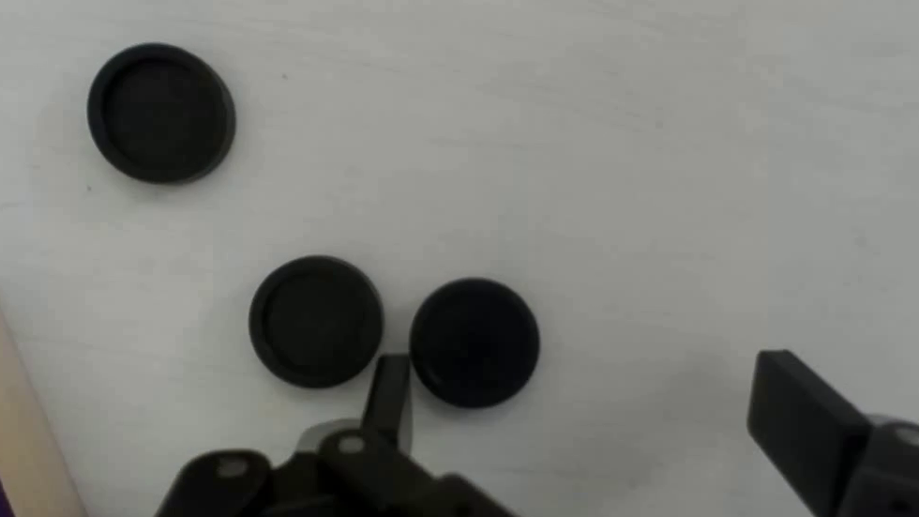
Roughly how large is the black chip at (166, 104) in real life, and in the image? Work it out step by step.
True size ≈ 3.1 cm
Endpoints: (131, 175), (191, 54)
Size in pixels = √((191 − 131)² + (175 − 54)²) = 135 px
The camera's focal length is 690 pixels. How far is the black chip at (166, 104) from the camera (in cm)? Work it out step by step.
Distance = focal length × true size / size in pixels = 690 × 3.1 / 135 = 15.8 cm
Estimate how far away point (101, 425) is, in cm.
16.9
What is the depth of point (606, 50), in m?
0.166
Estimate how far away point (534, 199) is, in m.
0.169
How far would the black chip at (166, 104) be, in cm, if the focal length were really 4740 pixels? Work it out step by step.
Distance = focal length × true size / size in pixels = 4740 × 3.1 / 135 = 108.8 cm
